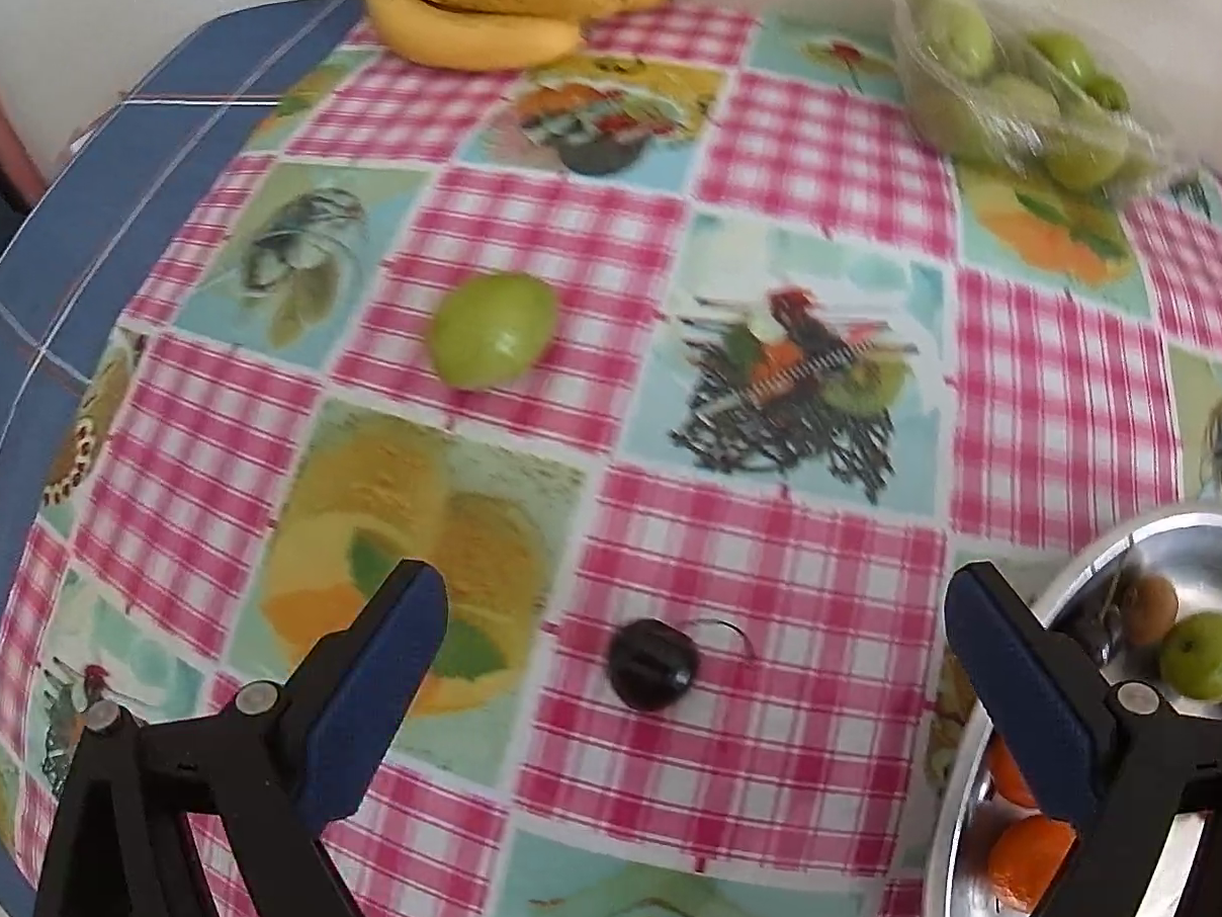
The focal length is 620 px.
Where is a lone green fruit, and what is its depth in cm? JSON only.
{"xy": [494, 331], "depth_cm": 20.3}
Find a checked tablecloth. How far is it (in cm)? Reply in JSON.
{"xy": [797, 711], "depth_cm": 17.7}
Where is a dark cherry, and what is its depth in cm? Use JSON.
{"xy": [650, 662], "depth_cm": 16.5}
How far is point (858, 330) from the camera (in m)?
0.244
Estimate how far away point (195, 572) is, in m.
0.181
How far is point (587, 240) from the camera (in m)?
0.259
